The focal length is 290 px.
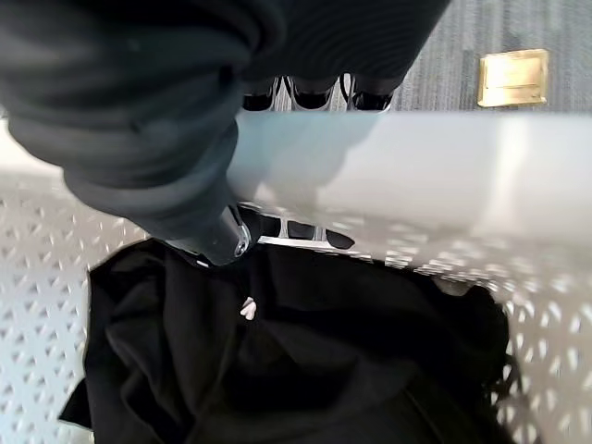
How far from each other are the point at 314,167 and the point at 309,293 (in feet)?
0.321

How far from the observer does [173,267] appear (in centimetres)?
18.4

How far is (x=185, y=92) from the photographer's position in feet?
0.138

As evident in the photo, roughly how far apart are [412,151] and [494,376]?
0.121 metres

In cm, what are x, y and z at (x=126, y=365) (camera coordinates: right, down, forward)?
(-8.9, 7.5, 16.7)

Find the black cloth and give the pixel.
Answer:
(305, 370)

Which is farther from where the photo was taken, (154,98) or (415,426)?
(415,426)

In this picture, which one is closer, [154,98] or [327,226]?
[154,98]

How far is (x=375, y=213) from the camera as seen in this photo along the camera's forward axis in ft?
0.272

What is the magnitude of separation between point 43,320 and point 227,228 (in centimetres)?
16.3

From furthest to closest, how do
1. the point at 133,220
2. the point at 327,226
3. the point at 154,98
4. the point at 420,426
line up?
the point at 420,426 → the point at 327,226 → the point at 133,220 → the point at 154,98

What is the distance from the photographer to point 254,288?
171mm

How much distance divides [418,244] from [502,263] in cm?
2.6

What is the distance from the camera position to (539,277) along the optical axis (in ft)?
0.324

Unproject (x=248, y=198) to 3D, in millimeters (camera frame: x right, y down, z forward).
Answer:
(-11, -12, 93)

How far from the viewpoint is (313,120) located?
0.078m

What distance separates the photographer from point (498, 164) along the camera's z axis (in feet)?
0.227

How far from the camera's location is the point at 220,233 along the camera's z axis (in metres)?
0.096
